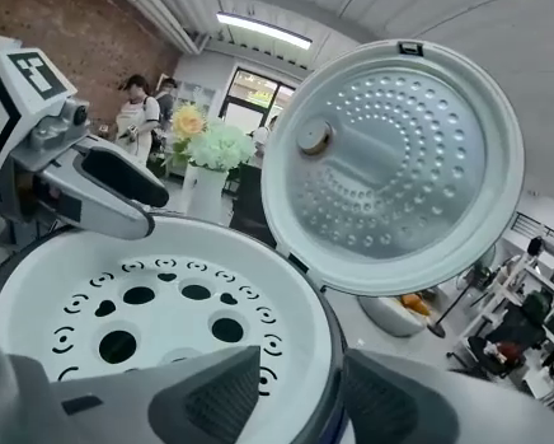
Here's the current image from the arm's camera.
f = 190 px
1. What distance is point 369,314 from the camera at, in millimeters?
1716 mm
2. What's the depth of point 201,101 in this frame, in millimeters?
3281 mm
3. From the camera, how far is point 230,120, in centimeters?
385.1 cm
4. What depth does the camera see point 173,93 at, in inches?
125.2 in
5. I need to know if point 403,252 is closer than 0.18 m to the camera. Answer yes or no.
yes
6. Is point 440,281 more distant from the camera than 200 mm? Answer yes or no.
no
